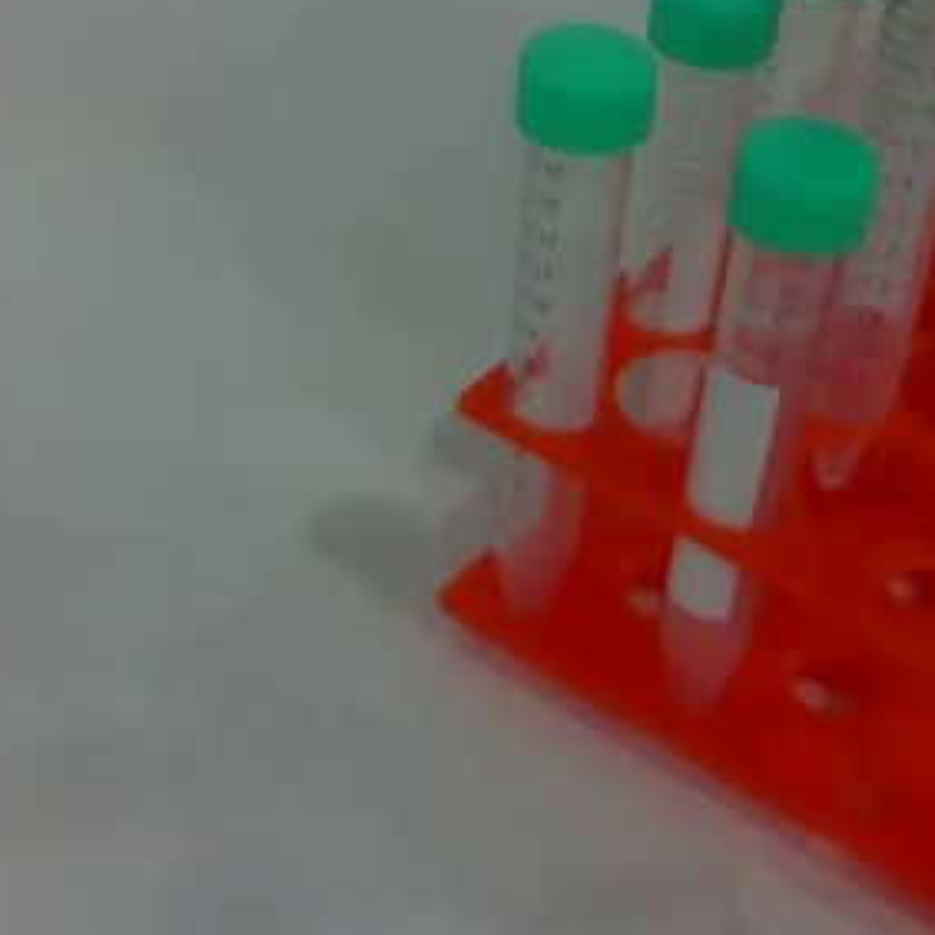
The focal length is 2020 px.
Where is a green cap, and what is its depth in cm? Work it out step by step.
Location: (585, 97)
Endpoints: (518, 89), (654, 89)
Span in pixels = 654 - 518 = 136 px
Physical span ≈ 2.0 cm
Depth = focal length × physical span / span in pixels = 2020 × 2.0 / 136 = 29.7 cm
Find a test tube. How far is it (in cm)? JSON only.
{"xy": [804, 174], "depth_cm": 27.8}
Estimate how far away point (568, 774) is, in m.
0.345
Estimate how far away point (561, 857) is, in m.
0.331
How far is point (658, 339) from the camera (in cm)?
35.2
